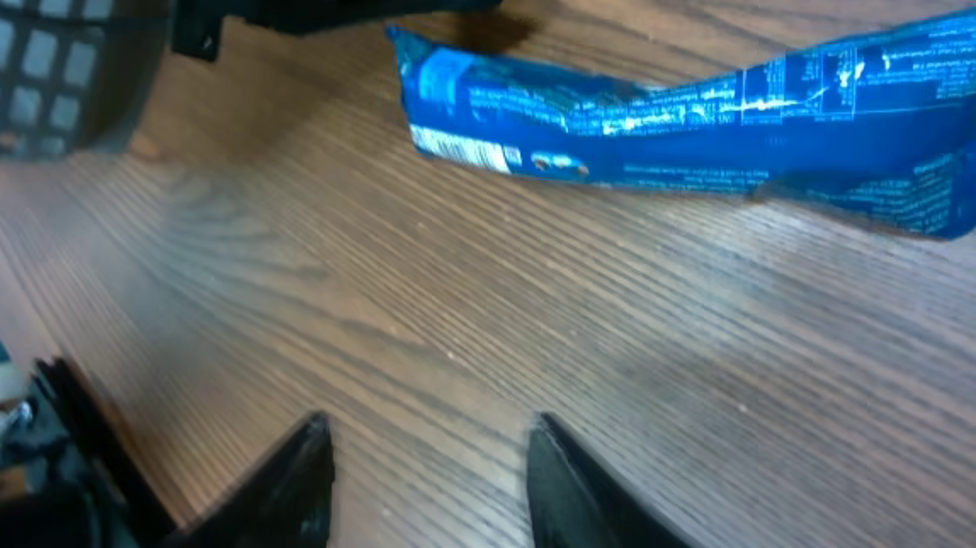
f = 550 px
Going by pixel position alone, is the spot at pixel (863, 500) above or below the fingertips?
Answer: below
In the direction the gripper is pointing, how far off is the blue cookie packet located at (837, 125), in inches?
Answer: 2.4in
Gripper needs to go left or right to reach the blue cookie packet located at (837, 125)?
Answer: right
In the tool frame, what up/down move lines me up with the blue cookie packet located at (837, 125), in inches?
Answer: up 1.6in
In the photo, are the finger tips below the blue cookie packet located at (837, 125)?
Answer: yes
